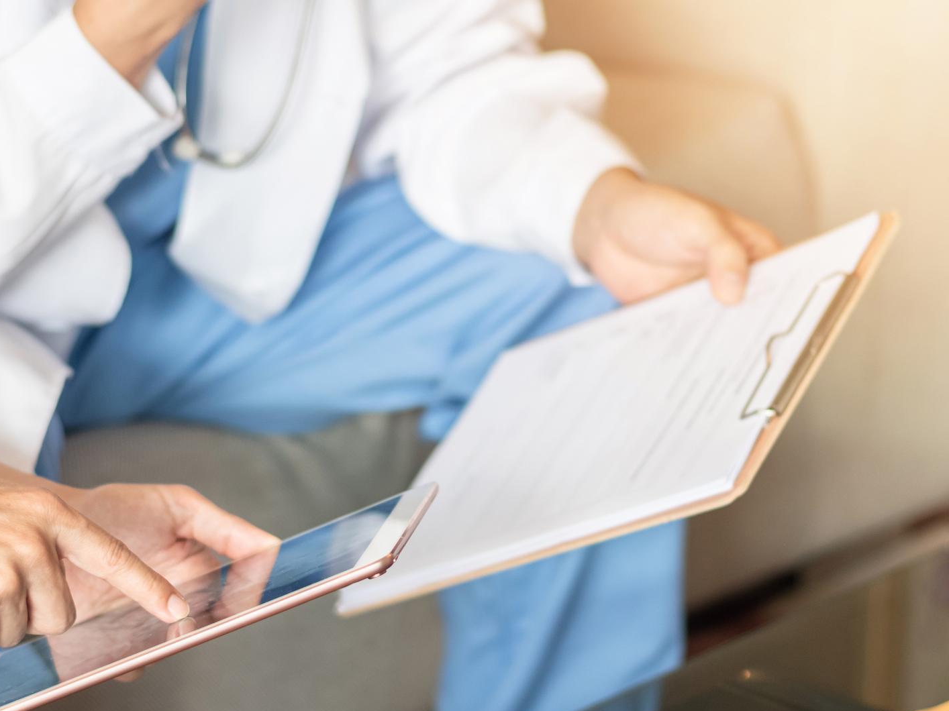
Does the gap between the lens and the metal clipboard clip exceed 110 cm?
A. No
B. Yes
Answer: A
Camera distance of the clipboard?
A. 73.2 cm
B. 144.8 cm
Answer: A
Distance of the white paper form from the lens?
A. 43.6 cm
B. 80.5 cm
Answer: B
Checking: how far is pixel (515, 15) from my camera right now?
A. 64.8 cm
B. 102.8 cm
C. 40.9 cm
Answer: B
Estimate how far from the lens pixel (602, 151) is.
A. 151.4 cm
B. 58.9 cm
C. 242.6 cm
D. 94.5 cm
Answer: D
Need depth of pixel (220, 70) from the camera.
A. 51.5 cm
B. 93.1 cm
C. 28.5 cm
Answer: B
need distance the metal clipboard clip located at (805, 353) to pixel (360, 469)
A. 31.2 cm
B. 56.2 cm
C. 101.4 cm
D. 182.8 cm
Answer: A
